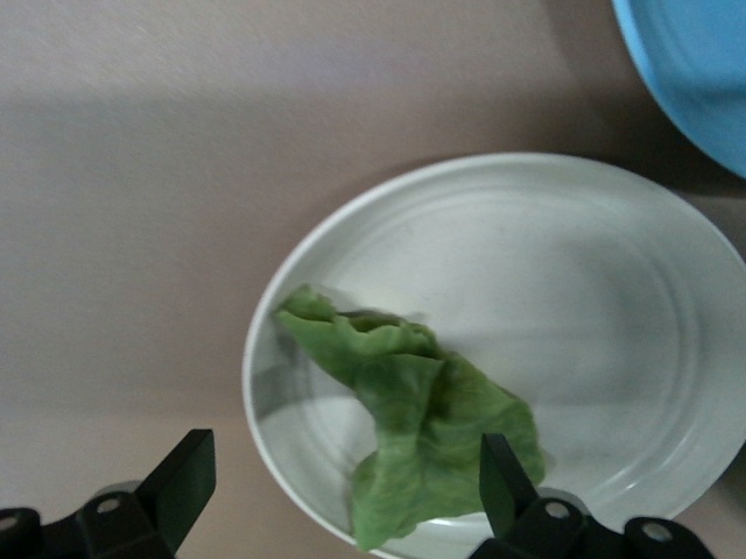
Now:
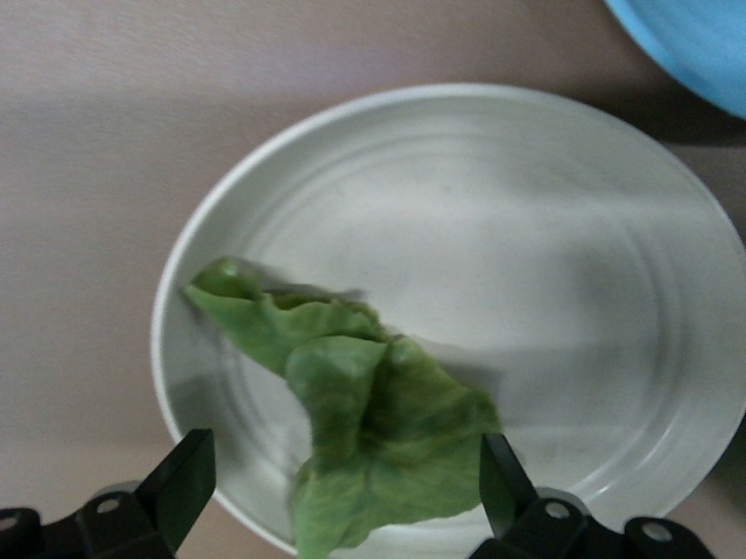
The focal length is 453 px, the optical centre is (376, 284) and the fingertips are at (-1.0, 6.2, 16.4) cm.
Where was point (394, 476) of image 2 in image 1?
[446, 475]
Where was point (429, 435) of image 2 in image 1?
[477, 439]
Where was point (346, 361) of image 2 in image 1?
[410, 376]
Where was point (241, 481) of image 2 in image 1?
[305, 477]
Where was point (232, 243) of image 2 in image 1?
[314, 274]
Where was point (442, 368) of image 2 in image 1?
[490, 381]
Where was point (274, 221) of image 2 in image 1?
[350, 254]
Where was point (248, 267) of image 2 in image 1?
[326, 292]
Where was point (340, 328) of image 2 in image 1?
[405, 347]
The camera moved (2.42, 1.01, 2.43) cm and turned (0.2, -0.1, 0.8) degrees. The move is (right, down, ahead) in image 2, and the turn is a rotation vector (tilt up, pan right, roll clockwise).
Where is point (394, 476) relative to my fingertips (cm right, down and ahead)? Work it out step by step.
In image 1: (446, 475)
Lens distortion: small
Corrected for the turn = (446, 475) rotated by (-0.2, 0.1, -0.8) degrees = (450, 476)
Disparity in x = 450 − 394 = 56 px
Pixels from centre = 450 − 376 = 74 px
Depth = (focal length × move right − pixels from centre × move ahead) ÷ disparity = (453 × 2.42 − 74 × 2.43) ÷ 56 = (1096.26 − 179.82) ÷ 56 = 916.44 ÷ 56 = 16.4 cm
Right of the camera = (x − centre x) × depth ÷ focal length = (394 − 376) × 16.4 ÷ 453 = 0.7 cm
Down from the camera = (y − centre y) × depth ÷ focal length = (476 − 284) × 16.4 ÷ 453 = 7.0 cm
From the fingertips = (right, down, depth) − fingertips = (0.7, 7.0, 16.4) − (-1.0, 6.2, 16.4) = (1.7, 0.8, 0.0) cm
Between the fingers? yes
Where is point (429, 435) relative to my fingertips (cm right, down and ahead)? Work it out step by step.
In image 1: (477, 439)
Lens distortion: small
Corrected for the turn = (477, 439) rotated by (-0.2, 0.1, -0.8) degrees = (480, 439)
Disparity in x = 480 − 429 = 51 px
Pixels from centre = 480 − 376 = 104 px
Depth = (focal length × move right − pixels from centre × move ahead) ÷ disparity = (453 × 2.42 − 104 × 2.43) ÷ 51 = (1096.26 − 252.72) ÷ 51 = 843.54 ÷ 51 = 16.5 cm
Right of the camera = (x − centre x) × depth ÷ focal length = (429 − 376) × 16.5 ÷ 453 = 1.9 cm
Down from the camera = (y − centre y) × depth ÷ focal length = (435 − 284) × 16.5 ÷ 453 = 5.5 cm
From the fingertips = (right, down, depth) − fingertips = (1.9, 5.5, 16.5) − (-1.0, 6.2, 16.4) = (2.9, -0.7, 0.1) cm
Between the fingers? maybe
